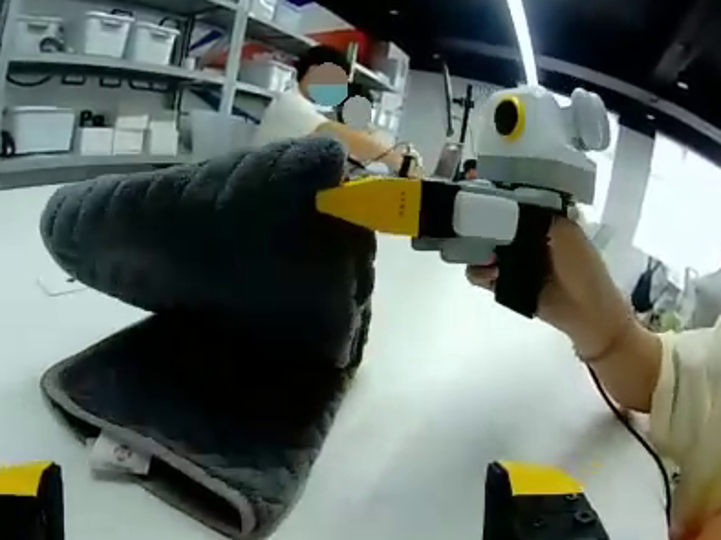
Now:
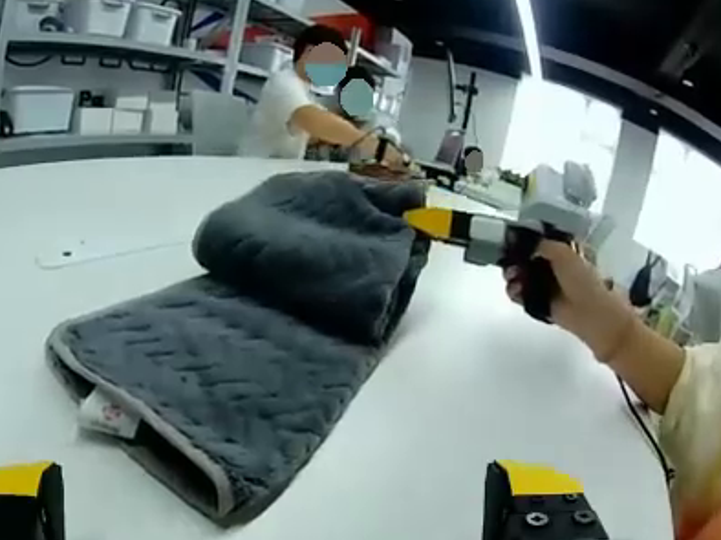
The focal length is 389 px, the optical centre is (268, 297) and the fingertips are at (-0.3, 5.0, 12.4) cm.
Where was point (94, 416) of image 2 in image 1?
[106, 458]
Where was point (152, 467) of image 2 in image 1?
[169, 498]
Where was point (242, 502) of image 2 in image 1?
[262, 521]
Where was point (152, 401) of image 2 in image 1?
[161, 437]
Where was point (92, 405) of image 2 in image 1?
[102, 448]
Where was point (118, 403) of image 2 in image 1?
[127, 443]
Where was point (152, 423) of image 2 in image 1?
[165, 458]
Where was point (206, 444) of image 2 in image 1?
[220, 471]
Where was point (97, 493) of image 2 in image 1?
[113, 522]
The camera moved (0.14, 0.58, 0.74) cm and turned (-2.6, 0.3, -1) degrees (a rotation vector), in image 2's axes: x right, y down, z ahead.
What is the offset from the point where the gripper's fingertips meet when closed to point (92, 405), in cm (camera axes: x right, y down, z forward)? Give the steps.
Match in image 1: (102, 448)
Lens distortion: too large to triangulate
Depth by eye ≈ 17.4 cm
Right of the camera ≈ -8.8 cm
Down from the camera ≈ 5.4 cm
Offset = (right, down, depth) − fingertips = (-8.8, 5.4, 17.4) − (-0.3, 5.0, 12.4) = (-8.5, 0.4, 5.0) cm
Between the fingers? no
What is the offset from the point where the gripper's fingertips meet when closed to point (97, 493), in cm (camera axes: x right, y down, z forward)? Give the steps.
Match in image 1: (113, 522)
Lens distortion: too large to triangulate
Depth by eye ≈ 14.6 cm
Right of the camera ≈ -7.7 cm
Down from the camera ≈ 8.8 cm
Offset = (right, down, depth) − fingertips = (-7.7, 8.8, 14.6) − (-0.3, 5.0, 12.4) = (-7.4, 3.8, 2.2) cm
Between the fingers? no
